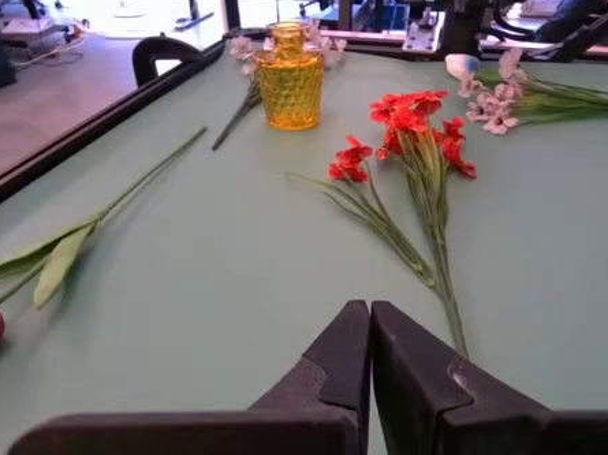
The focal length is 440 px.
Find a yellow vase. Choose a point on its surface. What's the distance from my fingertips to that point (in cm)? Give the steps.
Where the fingertips would meet: at (369, 323), depth ≈ 11.0 cm
Yellow vase: at (288, 64), depth ≈ 44.9 cm
Ahead = object depth − fingertip depth = 44.9 − 11.0 = 33.9 cm
Right of the fingertips ≈ -5.0 cm
Down from the fingertips ≈ -20.3 cm
Straight-line distance = √(ahead² + right² + down²) = √(33.9² + (-5.0)² + (-20.3)²) = 39.8 cm
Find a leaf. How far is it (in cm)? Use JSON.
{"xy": [64, 254], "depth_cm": 30.7}
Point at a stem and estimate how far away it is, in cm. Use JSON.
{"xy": [33, 271], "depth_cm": 29.8}
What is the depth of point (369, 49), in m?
0.70
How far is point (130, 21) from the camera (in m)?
4.07
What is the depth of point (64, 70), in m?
3.20
